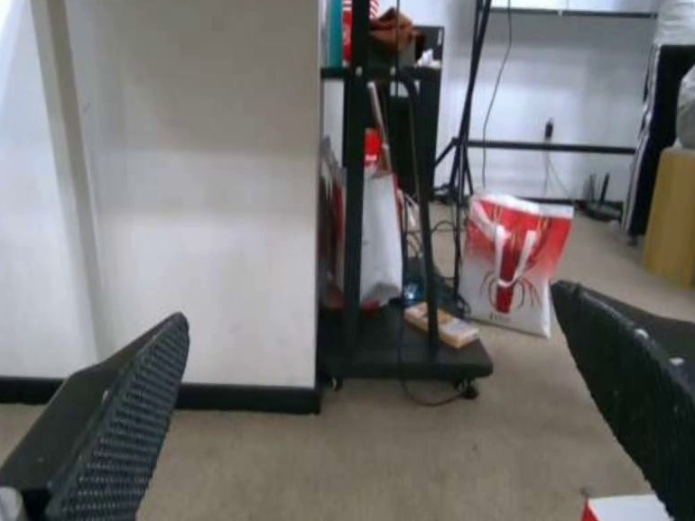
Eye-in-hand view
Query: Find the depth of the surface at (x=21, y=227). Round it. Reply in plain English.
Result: The estimated depth of the surface at (x=21, y=227) from the camera is 85 cm.
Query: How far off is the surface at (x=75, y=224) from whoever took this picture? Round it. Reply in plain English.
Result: The distance between the camera and the surface at (x=75, y=224) comes out to 74 cm.
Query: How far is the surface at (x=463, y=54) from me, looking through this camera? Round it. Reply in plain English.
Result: Seen from the camera, the surface at (x=463, y=54) lies at a depth of 270 cm.
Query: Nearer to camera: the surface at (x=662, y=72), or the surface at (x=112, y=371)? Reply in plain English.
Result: Of the surface at (x=112, y=371) and the surface at (x=662, y=72), the one nearer the lens is the surface at (x=112, y=371).
